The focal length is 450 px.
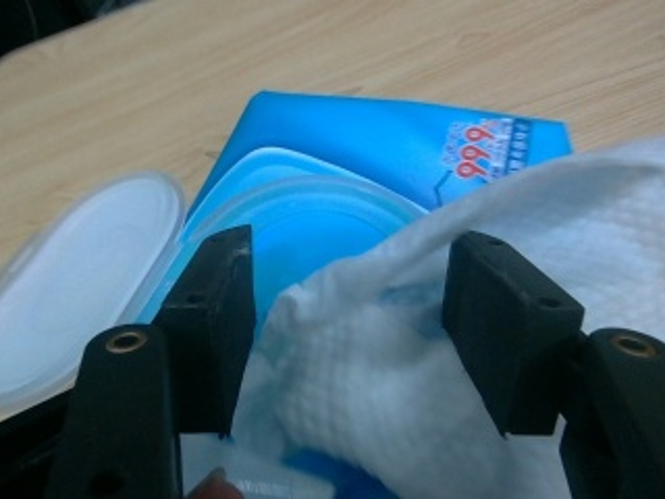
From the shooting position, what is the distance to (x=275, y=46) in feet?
0.975

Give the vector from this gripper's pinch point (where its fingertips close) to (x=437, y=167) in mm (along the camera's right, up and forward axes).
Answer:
(28, 32, 24)

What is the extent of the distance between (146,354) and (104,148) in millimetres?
244

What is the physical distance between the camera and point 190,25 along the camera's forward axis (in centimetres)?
32.8

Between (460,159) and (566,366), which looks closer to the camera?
(566,366)

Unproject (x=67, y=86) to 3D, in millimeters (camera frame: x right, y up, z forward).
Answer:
(-189, 116, 311)

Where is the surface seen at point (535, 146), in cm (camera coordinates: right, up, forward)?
(6.2, 3.1, 14.1)

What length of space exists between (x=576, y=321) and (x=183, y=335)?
0.204ft

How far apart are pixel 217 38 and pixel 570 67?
0.225 meters

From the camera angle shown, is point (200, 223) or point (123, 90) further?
point (123, 90)

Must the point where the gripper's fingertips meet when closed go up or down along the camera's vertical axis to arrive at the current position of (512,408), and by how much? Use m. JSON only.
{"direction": "down", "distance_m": 0.019}

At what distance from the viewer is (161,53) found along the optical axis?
31.5cm

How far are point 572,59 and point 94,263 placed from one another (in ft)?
0.840

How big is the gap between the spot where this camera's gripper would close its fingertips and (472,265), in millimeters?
33

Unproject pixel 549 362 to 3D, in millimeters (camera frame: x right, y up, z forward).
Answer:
(35, -18, 74)

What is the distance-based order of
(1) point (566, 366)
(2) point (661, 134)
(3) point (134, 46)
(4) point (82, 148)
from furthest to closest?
(3) point (134, 46) > (4) point (82, 148) > (2) point (661, 134) > (1) point (566, 366)

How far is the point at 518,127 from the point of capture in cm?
14.5

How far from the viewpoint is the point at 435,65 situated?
263 millimetres

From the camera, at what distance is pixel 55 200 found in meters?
0.250

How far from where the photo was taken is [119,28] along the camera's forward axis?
34.4cm

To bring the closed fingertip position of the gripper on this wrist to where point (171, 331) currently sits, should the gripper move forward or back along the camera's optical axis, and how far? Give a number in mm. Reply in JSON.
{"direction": "back", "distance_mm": 42}

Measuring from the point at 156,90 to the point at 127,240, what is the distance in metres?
0.187

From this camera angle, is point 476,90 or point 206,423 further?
point 476,90

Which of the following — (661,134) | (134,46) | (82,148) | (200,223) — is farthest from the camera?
(134,46)

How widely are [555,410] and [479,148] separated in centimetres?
8.7

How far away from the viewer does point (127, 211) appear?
0.150m

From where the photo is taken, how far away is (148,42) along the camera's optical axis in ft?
1.068
